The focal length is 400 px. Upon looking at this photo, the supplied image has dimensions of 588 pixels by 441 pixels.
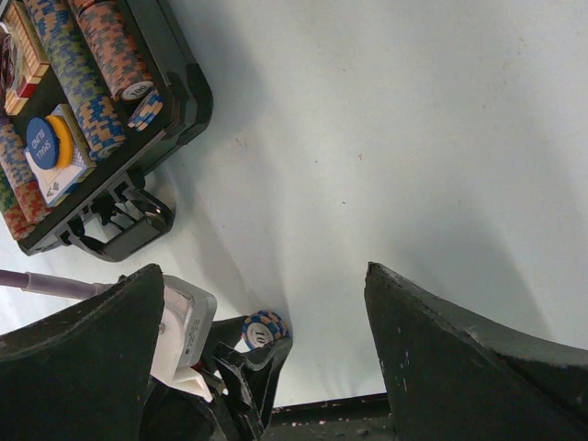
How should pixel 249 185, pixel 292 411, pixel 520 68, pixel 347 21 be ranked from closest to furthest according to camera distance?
pixel 520 68, pixel 347 21, pixel 249 185, pixel 292 411

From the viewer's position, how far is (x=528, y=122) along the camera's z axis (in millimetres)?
230

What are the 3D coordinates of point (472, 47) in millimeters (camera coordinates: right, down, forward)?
(102, -100, 234)

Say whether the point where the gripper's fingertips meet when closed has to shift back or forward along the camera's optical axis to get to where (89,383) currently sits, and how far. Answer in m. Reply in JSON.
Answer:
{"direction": "back", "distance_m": 0.068}

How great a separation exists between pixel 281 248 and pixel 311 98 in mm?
123

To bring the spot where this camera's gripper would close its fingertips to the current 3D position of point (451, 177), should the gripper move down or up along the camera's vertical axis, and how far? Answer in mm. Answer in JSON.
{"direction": "up", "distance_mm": 45}

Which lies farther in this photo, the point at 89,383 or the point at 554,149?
the point at 554,149

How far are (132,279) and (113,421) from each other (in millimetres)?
38

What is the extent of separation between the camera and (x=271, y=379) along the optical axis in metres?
0.306

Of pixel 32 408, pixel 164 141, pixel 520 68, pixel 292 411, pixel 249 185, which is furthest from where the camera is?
pixel 292 411

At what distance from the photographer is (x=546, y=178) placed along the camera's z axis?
0.233m

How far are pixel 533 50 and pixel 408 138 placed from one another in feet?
0.258

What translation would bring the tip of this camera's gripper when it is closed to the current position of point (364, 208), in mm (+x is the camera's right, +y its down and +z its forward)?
(62, -27, 140)

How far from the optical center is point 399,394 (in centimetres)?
11.2

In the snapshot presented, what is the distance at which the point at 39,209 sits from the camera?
0.399 meters

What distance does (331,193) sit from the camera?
29.9 centimetres

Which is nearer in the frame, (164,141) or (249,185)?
(164,141)

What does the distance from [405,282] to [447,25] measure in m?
0.186

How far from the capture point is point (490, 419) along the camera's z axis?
0.069 meters

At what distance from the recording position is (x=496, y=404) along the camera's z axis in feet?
0.217

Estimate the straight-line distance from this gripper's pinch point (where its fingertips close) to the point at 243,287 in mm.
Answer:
221

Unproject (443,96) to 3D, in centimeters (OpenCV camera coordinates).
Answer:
(9.1, -7.5, 24.8)

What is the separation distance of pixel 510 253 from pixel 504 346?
202 millimetres

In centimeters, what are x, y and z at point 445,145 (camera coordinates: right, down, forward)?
(9.4, -4.7, 25.4)

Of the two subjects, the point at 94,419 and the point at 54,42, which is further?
the point at 54,42

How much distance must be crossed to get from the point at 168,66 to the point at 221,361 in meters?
0.211

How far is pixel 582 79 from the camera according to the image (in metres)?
0.215
